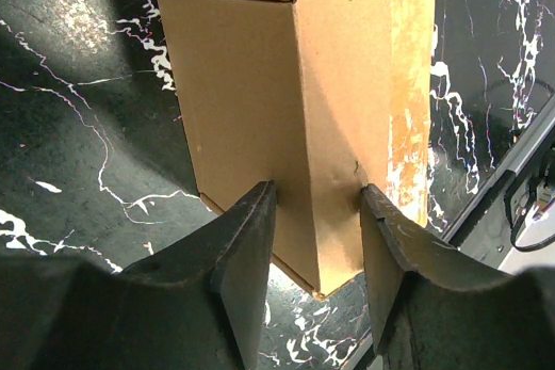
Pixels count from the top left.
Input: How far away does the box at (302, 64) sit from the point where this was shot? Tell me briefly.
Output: Depth: 11.4 cm.
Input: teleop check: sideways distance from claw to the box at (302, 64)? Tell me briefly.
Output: Roughly 0.3 cm to the left.
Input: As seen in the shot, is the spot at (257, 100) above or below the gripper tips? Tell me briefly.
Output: In the shot, the spot at (257, 100) is above the gripper tips.
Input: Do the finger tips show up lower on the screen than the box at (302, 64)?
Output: Yes.
